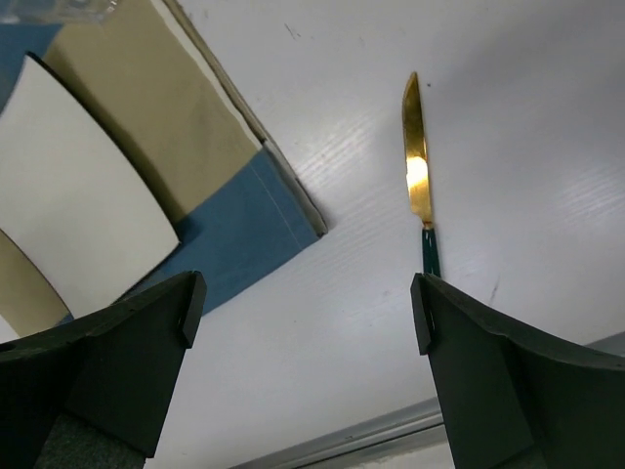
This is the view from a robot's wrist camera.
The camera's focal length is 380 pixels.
Tell me the distance from the camera to pixel [284, 271].
Answer: 0.365 meters
Depth-wise, pixel [229, 93] or pixel [541, 424]: which comes first?
Answer: pixel [541, 424]
Which is the more distant of pixel [32, 328] and pixel [359, 211]?
Answer: pixel [32, 328]
Tell me how far into the scene pixel [504, 393] sits, measured from the camera.
Answer: 0.079 meters
Could you work out the distance between pixel [284, 271] and pixel [541, 424]?
Answer: 0.308 meters
Can you measure pixel [261, 215] to pixel [229, 93]?
Answer: 0.105 meters
Say the depth of pixel [261, 215].
Answer: 0.339 meters
How far apart, point to point, are pixel [359, 211] and pixel [504, 393]?
Answer: 0.249 meters
